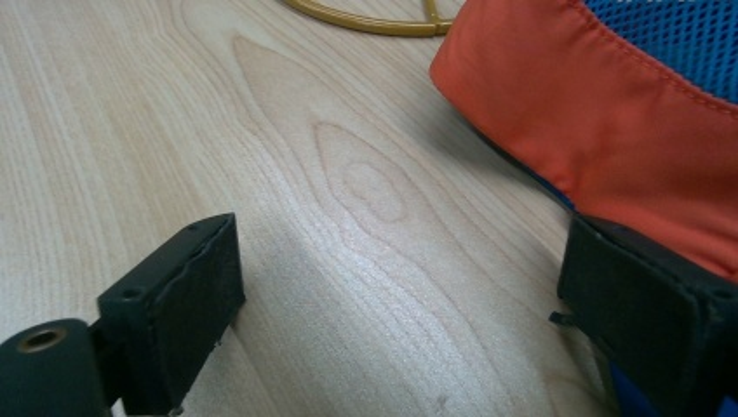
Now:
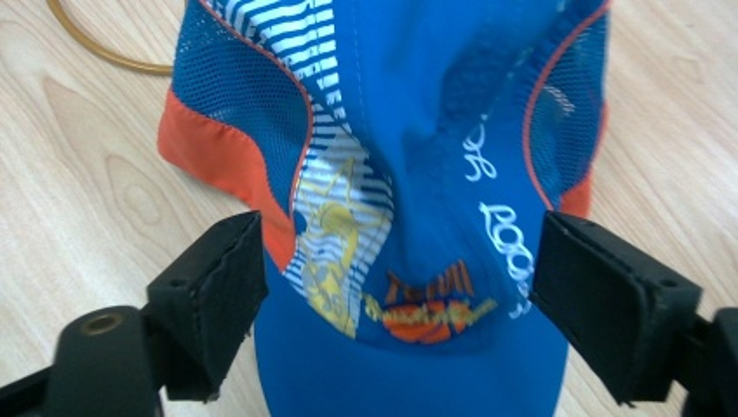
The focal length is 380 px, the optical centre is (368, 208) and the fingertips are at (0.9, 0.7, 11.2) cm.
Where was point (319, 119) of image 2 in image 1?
out of view
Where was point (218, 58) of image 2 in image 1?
out of view
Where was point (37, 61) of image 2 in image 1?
[227, 21]
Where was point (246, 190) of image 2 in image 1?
[569, 158]
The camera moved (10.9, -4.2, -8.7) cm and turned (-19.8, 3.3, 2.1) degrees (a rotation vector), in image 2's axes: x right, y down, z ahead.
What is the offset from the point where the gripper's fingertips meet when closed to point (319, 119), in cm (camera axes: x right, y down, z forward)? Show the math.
Match in image 1: out of view, so can't triangulate
Depth by eye: about 11.9 cm
Right of the camera = (x - centre x) * depth / focal length = (319 - 368) * 11.9 / 380 = -1.5 cm
Down from the camera = (y - centre y) * depth / focal length = (119 - 208) * 11.9 / 380 = -2.8 cm
From the fingertips = (right, down, depth) - fingertips = (-1.5, -2.8, 11.9) - (0.9, 0.7, 11.2) = (-2.4, -3.5, 0.7) cm
Between the fingers? no
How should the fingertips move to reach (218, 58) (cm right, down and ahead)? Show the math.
Match in image 1: out of view, so can't triangulate
Depth by eye: about 13.6 cm
Right of the camera = (x - centre x) * depth / focal length = (218 - 368) * 13.6 / 380 = -5.4 cm
Down from the camera = (y - centre y) * depth / focal length = (58 - 208) * 13.6 / 380 = -5.4 cm
From the fingertips = (right, down, depth) - fingertips = (-5.4, -5.4, 13.6) - (0.9, 0.7, 11.2) = (-6.3, -6.1, 2.4) cm
Between the fingers? no
